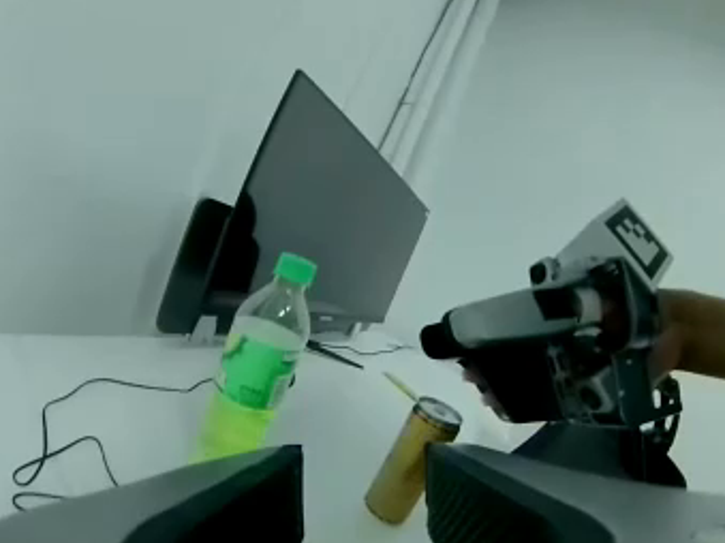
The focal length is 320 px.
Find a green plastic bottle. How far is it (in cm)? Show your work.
Location: (270, 332)
Edge pixels: (225, 351), (294, 374)
Apparent span = √((294 - 225)² + (374 - 351)²) = 73 px
Actual span ≈ 5.6 cm
Depth = focal length × actual span / apparent span = 320 × 5.6 / 73 = 24.5 cm
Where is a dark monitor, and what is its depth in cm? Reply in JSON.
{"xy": [321, 195], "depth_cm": 52.2}
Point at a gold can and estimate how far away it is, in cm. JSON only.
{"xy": [398, 488], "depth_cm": 31.5}
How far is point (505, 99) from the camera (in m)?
1.182
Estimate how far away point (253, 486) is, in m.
0.070
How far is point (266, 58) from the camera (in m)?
0.538
